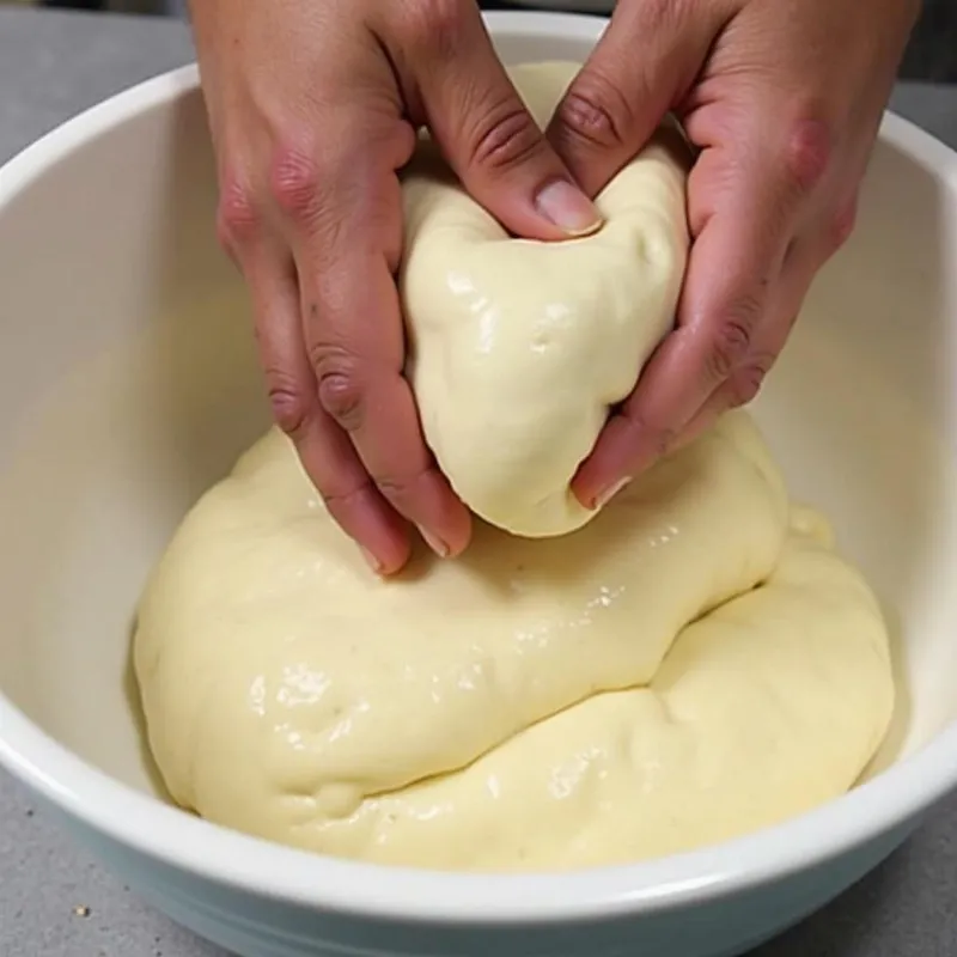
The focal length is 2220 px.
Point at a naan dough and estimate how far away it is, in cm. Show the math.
Location: (518, 628)
Edges: (171, 790), (763, 455)
Apparent size = √((763 − 171)² + (790 − 455)²) = 680 px
Actual size ≈ 17.0 cm
Depth = focal length × actual size / apparent size = 2220 × 17.0 / 680 = 55.5 cm
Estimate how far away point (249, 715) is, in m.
0.554
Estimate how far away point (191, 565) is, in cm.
60.4
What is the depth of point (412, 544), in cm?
57.7
